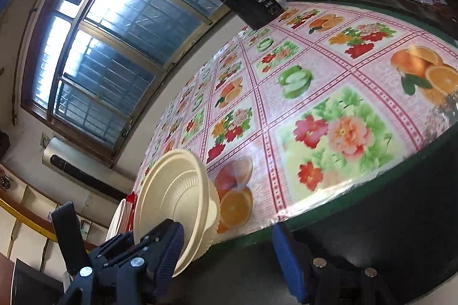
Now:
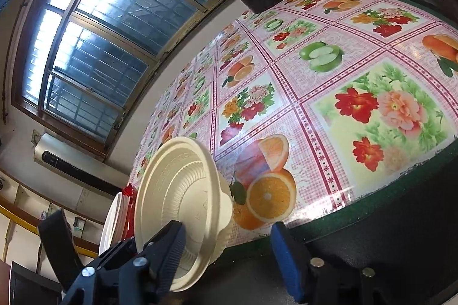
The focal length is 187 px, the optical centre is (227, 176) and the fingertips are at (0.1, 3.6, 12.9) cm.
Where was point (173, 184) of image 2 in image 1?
[169, 191]
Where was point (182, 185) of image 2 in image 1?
[177, 192]
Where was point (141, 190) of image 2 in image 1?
[141, 199]
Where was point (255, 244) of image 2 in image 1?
[230, 243]
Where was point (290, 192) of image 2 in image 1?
[247, 205]
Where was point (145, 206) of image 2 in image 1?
[144, 213]
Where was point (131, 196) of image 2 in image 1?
[133, 202]
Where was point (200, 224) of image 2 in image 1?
[191, 225]
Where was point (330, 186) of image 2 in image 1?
[276, 202]
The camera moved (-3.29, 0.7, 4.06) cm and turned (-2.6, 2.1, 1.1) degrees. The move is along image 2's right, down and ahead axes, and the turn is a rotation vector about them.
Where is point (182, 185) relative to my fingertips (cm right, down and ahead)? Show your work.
Same point in image 1: (177, 192)
Lens distortion: too large to triangulate
Depth ~ 20.8 cm
Right of the camera = (x - centre x) * depth / focal length = (182 - 227) * 20.8 / 187 = -5.0 cm
Down from the camera = (y - centre y) * depth / focal length = (185 - 176) * 20.8 / 187 = 1.0 cm
Offset = (right, down, depth) - fingertips = (-5.0, 1.0, 20.8) - (0.1, 3.6, 12.9) = (-5.1, -2.6, 7.9) cm
Between the fingers? no
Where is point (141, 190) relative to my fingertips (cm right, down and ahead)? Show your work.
Same point in image 1: (141, 199)
Lens distortion: small
Corrected for the turn = (141, 199) rotated by (2.6, -2.1, -1.1) degrees = (133, 192)
Disparity in x = 133 - 141 = -8 px, too small to triangulate
Depth ~ 20.6 cm
Right of the camera ~ -10.2 cm
Down from the camera ~ 1.6 cm
Offset = (right, down, depth) - fingertips = (-10.2, 1.6, 20.6) - (0.1, 3.6, 12.9) = (-10.3, -2.0, 7.7) cm
Between the fingers? no
